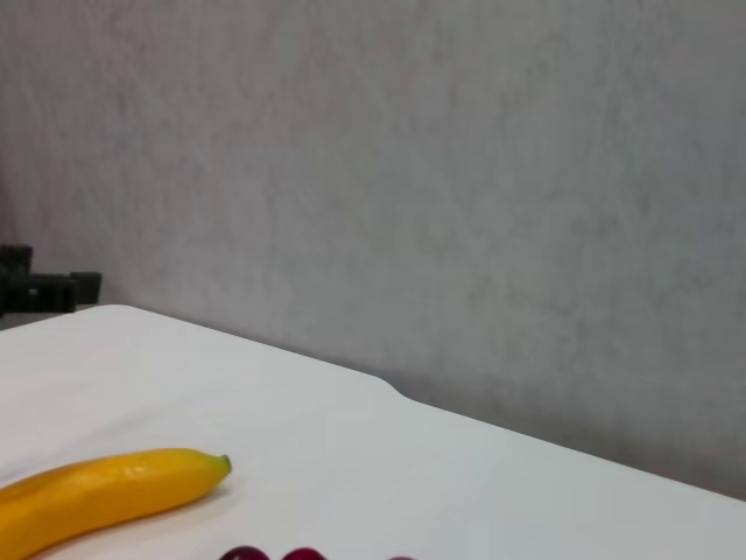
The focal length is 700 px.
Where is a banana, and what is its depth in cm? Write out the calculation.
Location: (65, 502)
Edge pixels: (98, 460), (119, 523)
Apparent size = √((119 − 98)² + (523 − 460)²) = 66 px
True size ≈ 4.1 cm
Distance = focal length × true size ÷ apparent size = 700 × 4.1 ÷ 66 = 43.5 cm
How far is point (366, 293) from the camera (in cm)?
67.5
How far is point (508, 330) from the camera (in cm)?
59.9
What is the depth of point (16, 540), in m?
0.391
